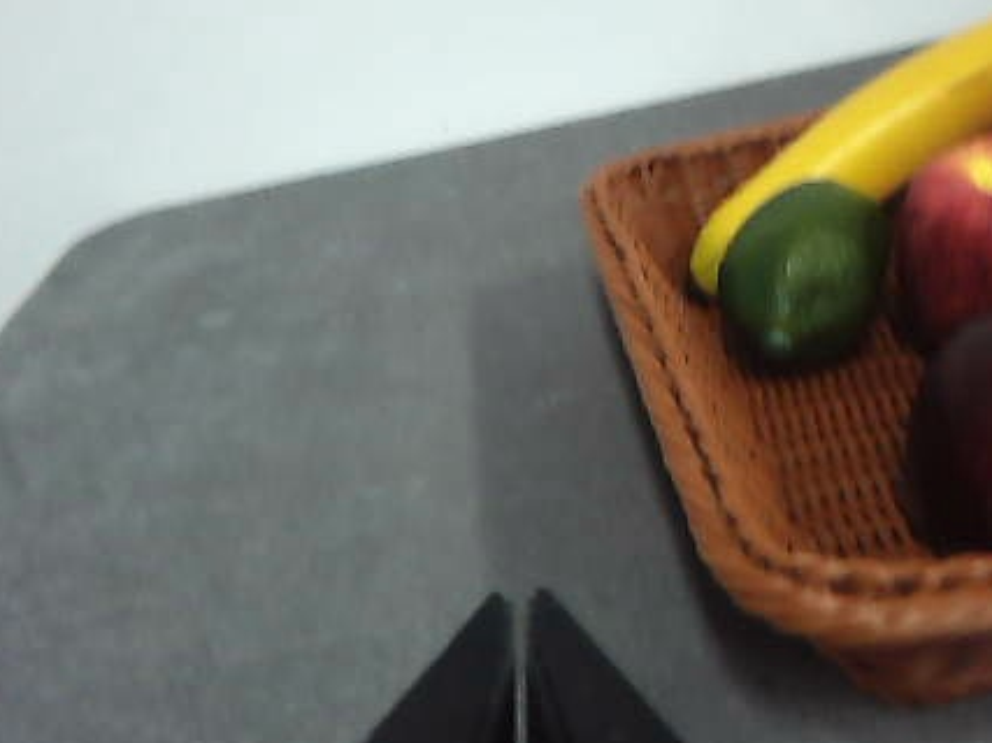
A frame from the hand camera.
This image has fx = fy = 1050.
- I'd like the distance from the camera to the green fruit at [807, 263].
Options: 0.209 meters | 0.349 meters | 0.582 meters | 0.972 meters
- 0.349 meters
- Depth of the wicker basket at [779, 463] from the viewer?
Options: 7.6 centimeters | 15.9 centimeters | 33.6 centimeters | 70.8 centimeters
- 33.6 centimeters
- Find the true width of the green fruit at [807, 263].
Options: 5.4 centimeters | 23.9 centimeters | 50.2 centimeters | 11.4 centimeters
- 5.4 centimeters
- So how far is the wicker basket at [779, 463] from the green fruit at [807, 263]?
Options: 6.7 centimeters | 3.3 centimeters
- 6.7 centimeters
